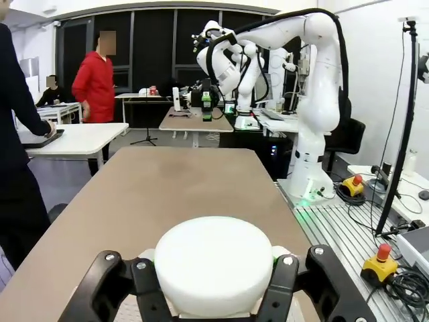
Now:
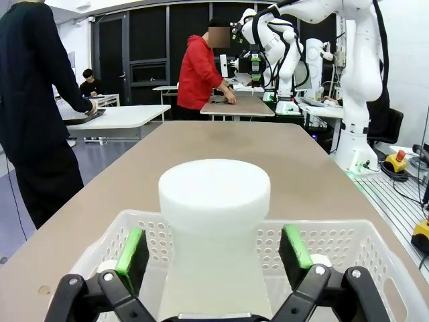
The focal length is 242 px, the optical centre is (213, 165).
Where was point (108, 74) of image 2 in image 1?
[71, 81]
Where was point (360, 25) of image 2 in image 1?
[322, 52]
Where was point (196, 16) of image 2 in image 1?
[161, 23]
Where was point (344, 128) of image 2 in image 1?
[298, 156]
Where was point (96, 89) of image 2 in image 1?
[59, 97]
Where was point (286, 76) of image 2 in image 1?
[245, 92]
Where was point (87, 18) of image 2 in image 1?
[52, 22]
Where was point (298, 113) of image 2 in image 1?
[257, 128]
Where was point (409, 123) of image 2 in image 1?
[371, 129]
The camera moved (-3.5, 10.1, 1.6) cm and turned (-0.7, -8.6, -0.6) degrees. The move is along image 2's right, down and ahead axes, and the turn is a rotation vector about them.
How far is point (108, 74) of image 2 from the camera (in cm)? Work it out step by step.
Same point in image 1: (71, 81)
Lens distortion: too large to triangulate
Depth: about 456.4 cm
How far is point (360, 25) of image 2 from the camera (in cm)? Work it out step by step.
Same point in image 1: (322, 52)
Lens distortion: too large to triangulate
Depth: about 65.8 cm
